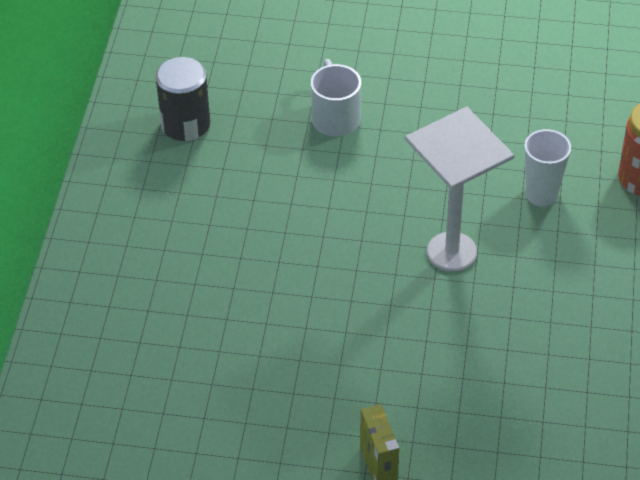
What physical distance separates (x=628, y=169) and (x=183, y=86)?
650 millimetres

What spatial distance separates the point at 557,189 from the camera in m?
2.498

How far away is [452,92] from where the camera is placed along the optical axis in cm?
266.9

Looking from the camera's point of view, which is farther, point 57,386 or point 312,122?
point 312,122

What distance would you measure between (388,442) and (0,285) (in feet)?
4.686

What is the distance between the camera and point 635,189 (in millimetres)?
2515

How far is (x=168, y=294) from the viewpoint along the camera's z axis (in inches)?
95.38

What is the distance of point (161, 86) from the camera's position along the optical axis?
8.314ft

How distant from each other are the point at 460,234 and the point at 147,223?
0.447 metres

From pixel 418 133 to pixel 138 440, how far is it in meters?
0.543

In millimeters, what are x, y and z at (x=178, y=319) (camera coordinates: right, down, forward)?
(-194, 109, 2394)

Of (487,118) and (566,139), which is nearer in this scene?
(566,139)

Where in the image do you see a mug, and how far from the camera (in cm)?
[335,99], 255.5 cm

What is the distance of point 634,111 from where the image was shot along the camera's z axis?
2.461 metres

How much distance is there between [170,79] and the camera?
2.539 m

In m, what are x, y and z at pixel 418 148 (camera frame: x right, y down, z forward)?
(0.129, -0.120, 2.291)

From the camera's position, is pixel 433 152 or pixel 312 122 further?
pixel 312 122

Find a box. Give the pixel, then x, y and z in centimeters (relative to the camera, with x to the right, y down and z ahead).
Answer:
[378,444], at (7.2, 25.2, 215.4)

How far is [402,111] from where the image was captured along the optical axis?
8.676 ft
